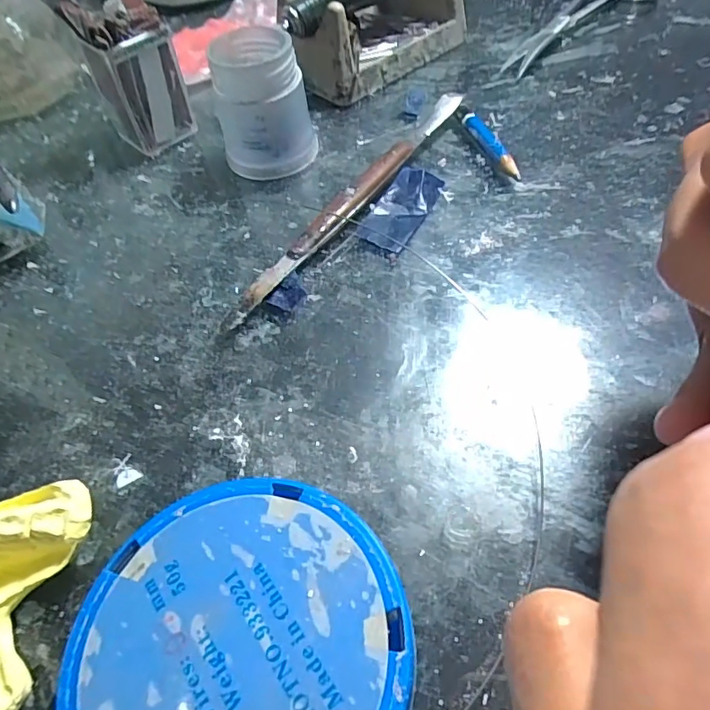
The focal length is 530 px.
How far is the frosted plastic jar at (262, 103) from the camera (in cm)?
24.1
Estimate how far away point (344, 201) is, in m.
0.224
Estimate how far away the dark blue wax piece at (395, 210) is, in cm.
22.7
